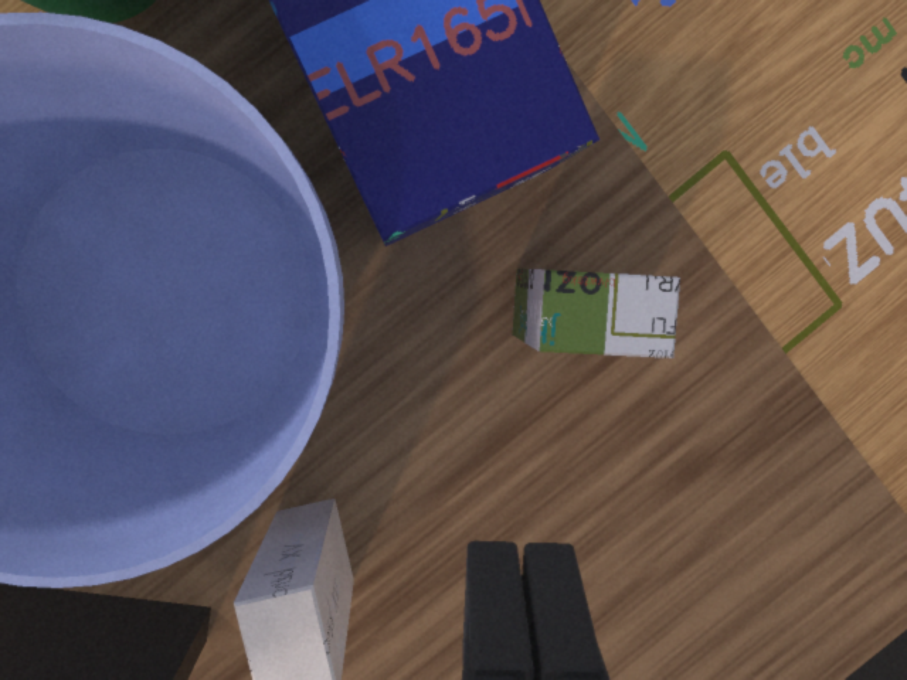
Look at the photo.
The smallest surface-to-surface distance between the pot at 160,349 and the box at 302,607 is 2 centimeters.
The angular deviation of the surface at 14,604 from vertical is 0 deg.
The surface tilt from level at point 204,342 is 0 deg.
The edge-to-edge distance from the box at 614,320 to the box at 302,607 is 9 centimeters.
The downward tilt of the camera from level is 83 deg.
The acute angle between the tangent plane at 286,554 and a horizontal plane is 90 deg.
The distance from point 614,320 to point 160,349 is 15 centimeters.
